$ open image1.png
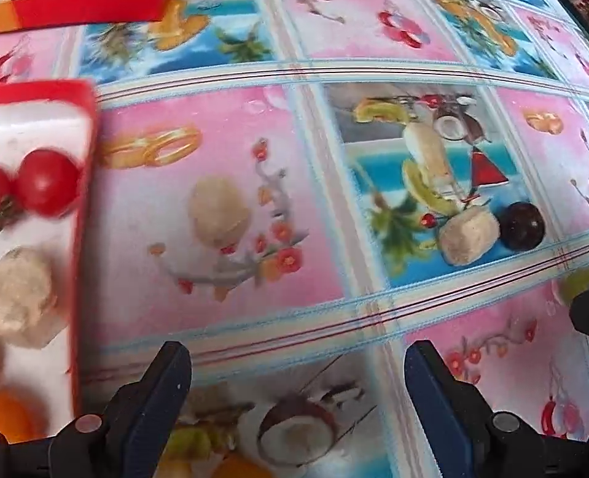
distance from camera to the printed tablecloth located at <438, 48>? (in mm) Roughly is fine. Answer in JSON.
{"answer_mm": 254}

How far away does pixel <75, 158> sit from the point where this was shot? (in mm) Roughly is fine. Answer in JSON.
{"answer_mm": 167}

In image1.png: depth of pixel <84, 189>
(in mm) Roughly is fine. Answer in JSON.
{"answer_mm": 138}

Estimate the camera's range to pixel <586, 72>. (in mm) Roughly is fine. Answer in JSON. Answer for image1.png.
{"answer_mm": 317}

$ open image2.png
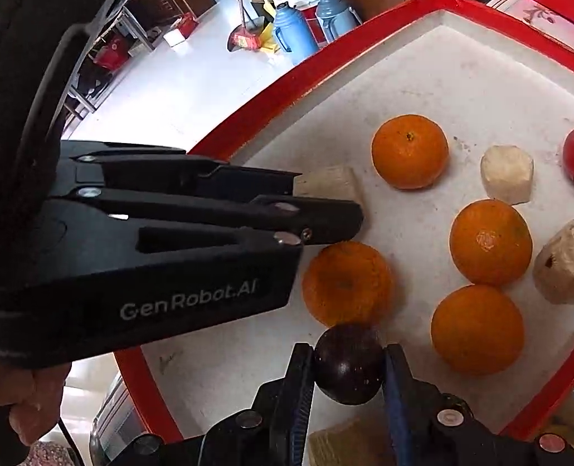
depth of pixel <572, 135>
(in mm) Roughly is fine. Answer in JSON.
{"answer_mm": 115}

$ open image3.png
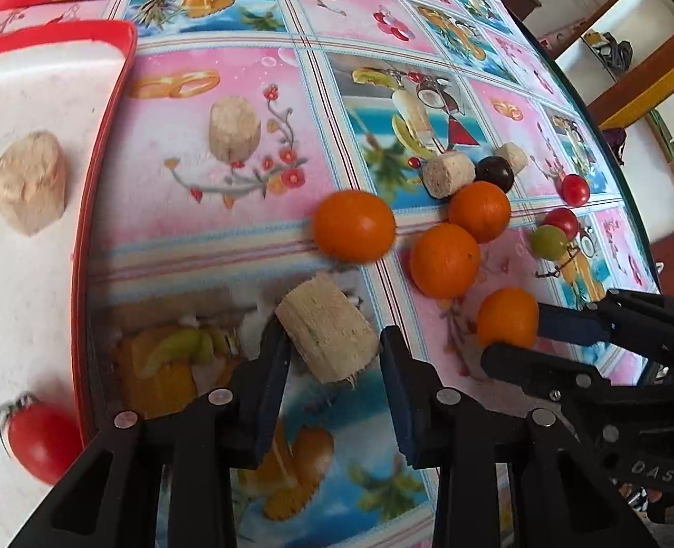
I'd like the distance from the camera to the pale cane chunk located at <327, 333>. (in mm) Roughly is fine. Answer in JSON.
{"answer_mm": 108}

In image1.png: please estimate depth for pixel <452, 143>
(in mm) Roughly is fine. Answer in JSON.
{"answer_mm": 217}

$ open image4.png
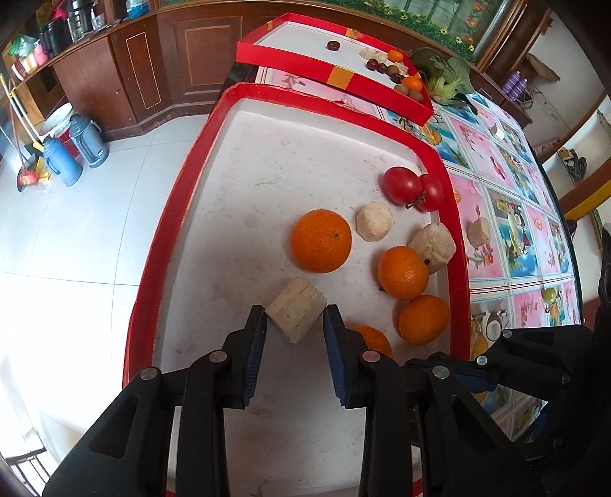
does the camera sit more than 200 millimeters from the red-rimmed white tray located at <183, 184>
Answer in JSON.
{"answer": false}

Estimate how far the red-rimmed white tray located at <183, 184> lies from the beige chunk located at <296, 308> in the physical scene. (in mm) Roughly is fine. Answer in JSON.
{"answer_mm": 92}

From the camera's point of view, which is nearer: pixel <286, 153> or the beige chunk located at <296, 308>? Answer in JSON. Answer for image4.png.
{"answer": "beige chunk located at <296, 308>"}

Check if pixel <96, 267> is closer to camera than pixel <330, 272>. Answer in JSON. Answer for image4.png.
{"answer": false}

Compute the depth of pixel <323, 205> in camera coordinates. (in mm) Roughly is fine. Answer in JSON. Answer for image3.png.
{"answer_mm": 136}

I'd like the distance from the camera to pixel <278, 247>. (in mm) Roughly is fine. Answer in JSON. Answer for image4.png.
{"answer_mm": 146}

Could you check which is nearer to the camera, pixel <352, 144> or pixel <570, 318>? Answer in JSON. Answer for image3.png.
{"answer": "pixel <570, 318>"}

